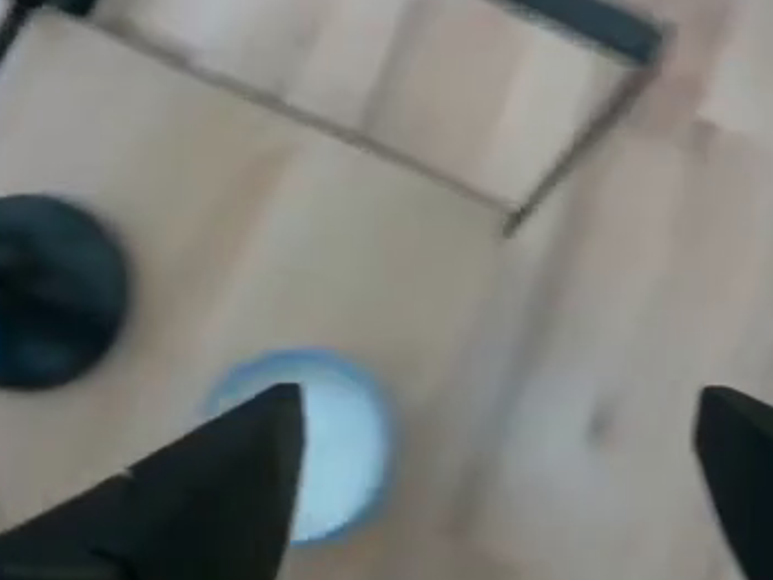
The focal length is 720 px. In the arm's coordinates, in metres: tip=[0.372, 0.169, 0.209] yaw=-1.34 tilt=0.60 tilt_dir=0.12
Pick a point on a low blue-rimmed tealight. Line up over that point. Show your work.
Low blue-rimmed tealight: at (346, 404)
Spot straight below the gripper: (435, 449)
Gap right in the picture ≈ -0.031 m
Gap up in the picture ≈ 0.012 m
Picture right, in the arm's axes = (cos(yaw), sin(yaw)) = (cos(-1.34), sin(-1.34)) = (0.229, -0.973)
Picture up, in the arm's axes = (-sin(yaw), cos(yaw)) = (0.973, 0.229)
Move = gap right * picture right + gap up * picture up = -0.031 * (0.229, -0.973) + 0.012 * (0.973, 0.229) = (0.005, 0.033) m
Goal = tip + move = (0.372, 0.169) + (0.005, 0.033) = (0.377, 0.202) m
Length of the move = sqrt(0.005^2 + 0.033^2) = 0.033 m
Lined up before the move (within 0.02 m)? 0.033 >= 0.02, so no
